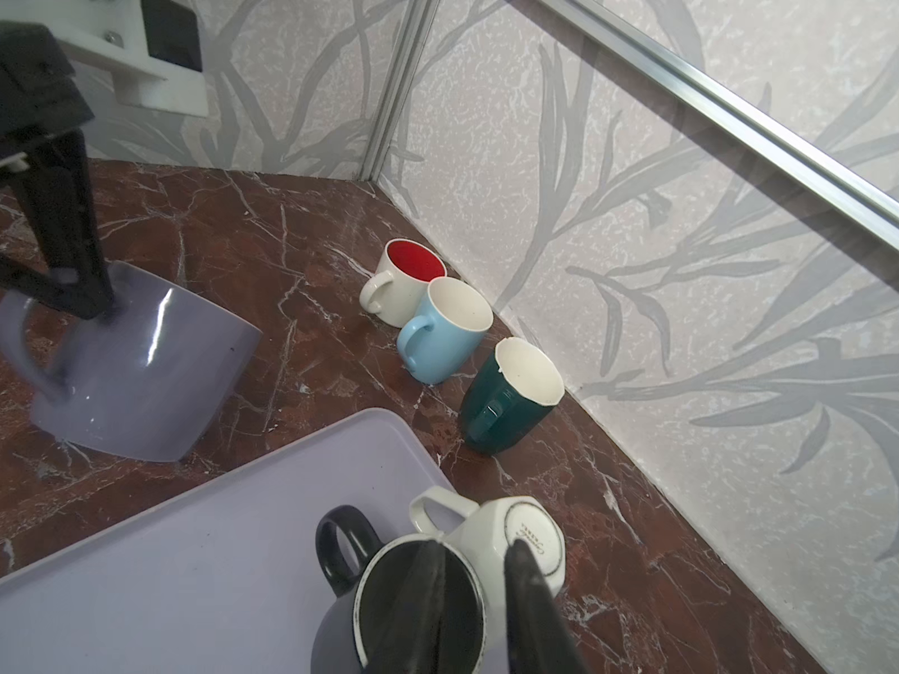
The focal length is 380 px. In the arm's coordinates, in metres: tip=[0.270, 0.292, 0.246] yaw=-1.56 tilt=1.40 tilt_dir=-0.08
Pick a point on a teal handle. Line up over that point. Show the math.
Teal handle: at (418, 324)
Where the gripper would land: below the image
Offset right in the image ~ 0.013 m
Offset up in the image ~ 0.270 m
Image right, in the arm's axes = (cos(yaw), sin(yaw)) = (cos(-1.56), sin(-1.56)) = (0.011, -1.000)
Image up, in the arm's axes = (-sin(yaw), cos(yaw)) = (1.000, 0.011)
Move = offset right * image right + offset up * image up = 0.013 * (0.011, -1.000) + 0.270 * (1.000, 0.011) = (0.270, -0.010) m
Target = tip + move = (0.270, 0.292) + (0.270, -0.010) = (0.540, 0.282) m
Length of the move = sqrt(0.270**2 + (-0.010)**2) = 0.270 m
Already lined up (within 0.02 m)? 0.270 >= 0.02, so no
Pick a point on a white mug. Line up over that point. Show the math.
White mug: at (392, 293)
Where the gripper would land: below the image
Offset right in the image ~ -0.017 m
Offset up in the image ~ 0.361 m
Image right, in the arm's axes = (cos(yaw), sin(yaw)) = (cos(-1.56), sin(-1.56)) = (0.011, -1.000)
Image up, in the arm's axes = (-sin(yaw), cos(yaw)) = (1.000, 0.011)
Move = offset right * image right + offset up * image up = -0.017 * (0.011, -1.000) + 0.361 * (1.000, 0.011) = (0.361, 0.021) m
Target = tip + move = (0.270, 0.292) + (0.361, 0.021) = (0.631, 0.313) m
Length of the move = sqrt(0.361**2 + 0.021**2) = 0.362 m
Already lined up (within 0.02 m)? 0.362 >= 0.02, so no
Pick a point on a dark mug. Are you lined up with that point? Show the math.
Dark mug: at (516, 389)
Where the gripper would land: below the image
Offset right in the image ~ 0.111 m
Offset up in the image ~ 0.213 m
Image right, in the arm's axes = (cos(yaw), sin(yaw)) = (cos(-1.56), sin(-1.56)) = (0.011, -1.000)
Image up, in the arm's axes = (-sin(yaw), cos(yaw)) = (1.000, 0.011)
Move = offset right * image right + offset up * image up = 0.111 * (0.011, -1.000) + 0.213 * (1.000, 0.011) = (0.214, -0.109) m
Target = tip + move = (0.270, 0.292) + (0.214, -0.109) = (0.484, 0.183) m
Length of the move = sqrt(0.214**2 + (-0.109)**2) = 0.240 m
Lined up (within 0.02 m)? 0.240 >= 0.02, so no
